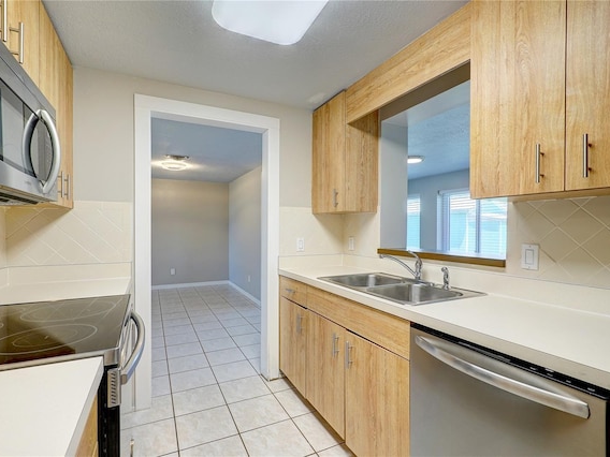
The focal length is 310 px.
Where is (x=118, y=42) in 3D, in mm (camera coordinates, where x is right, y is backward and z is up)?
(-1024, -1701, 1024)

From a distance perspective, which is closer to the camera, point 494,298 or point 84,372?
point 84,372

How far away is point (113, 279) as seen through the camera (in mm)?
1997

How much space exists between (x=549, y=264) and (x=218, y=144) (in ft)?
11.4

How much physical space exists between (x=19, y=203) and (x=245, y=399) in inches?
70.2

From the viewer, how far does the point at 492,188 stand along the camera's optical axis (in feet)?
4.11

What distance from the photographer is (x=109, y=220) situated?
2021 mm

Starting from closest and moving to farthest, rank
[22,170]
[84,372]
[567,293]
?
[84,372]
[22,170]
[567,293]

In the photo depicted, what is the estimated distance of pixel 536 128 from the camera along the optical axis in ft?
3.65

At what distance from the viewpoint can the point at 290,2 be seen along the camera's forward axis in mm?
1176

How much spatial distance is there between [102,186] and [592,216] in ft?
8.47

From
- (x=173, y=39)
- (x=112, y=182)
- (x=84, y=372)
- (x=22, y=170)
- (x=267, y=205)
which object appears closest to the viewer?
(x=84, y=372)

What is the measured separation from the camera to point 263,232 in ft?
8.42

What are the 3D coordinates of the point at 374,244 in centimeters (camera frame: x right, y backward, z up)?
(53, -239, -12)

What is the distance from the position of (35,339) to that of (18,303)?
651 mm

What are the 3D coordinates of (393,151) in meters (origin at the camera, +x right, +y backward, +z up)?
(0.69, -2.43, 0.60)

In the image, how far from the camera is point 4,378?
72cm

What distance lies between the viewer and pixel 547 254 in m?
1.37

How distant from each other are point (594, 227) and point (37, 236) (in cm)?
280

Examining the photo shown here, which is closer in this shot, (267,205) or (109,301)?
(109,301)

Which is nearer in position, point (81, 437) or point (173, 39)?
point (81, 437)

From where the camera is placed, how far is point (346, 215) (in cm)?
274

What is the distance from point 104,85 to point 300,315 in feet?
6.60
